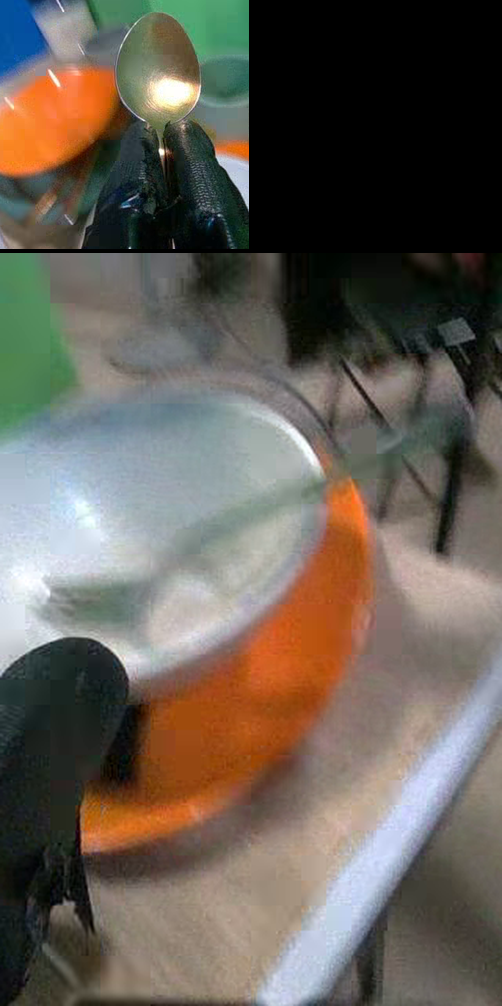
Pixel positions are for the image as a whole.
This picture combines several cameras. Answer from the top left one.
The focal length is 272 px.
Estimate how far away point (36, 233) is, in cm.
29.2
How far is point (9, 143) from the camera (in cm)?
36.1
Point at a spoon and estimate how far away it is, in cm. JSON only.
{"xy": [158, 78], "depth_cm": 12.4}
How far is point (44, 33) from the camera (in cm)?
55.8
